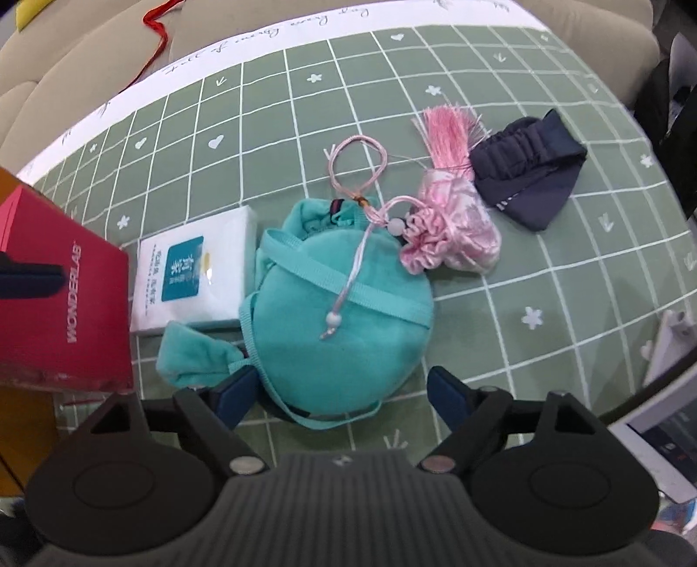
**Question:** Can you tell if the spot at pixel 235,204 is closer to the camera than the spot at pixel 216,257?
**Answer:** no

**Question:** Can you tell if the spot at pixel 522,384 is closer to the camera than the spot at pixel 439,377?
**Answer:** no

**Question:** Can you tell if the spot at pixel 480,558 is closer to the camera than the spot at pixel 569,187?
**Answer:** yes

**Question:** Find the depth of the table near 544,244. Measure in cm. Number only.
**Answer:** 17.9

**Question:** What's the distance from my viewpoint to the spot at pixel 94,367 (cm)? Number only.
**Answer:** 15.8

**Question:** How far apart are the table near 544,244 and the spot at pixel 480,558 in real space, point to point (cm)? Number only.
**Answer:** 19.4

